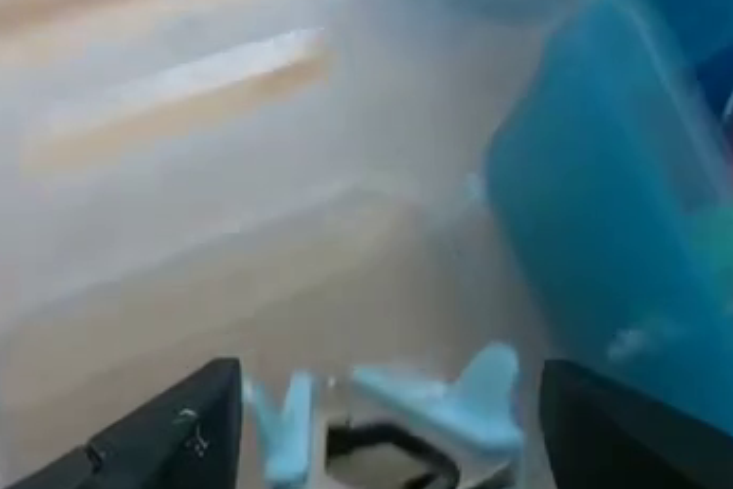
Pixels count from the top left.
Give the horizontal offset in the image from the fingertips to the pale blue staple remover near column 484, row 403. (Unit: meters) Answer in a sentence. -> Laterally, the pale blue staple remover near column 484, row 403 lies away from the gripper tips by 0.018 metres to the right.
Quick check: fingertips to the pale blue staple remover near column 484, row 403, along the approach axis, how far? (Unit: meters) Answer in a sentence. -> Only counting the approach direction, the pale blue staple remover near column 484, row 403 is forward of the fingertip plane by 0.014 metres.
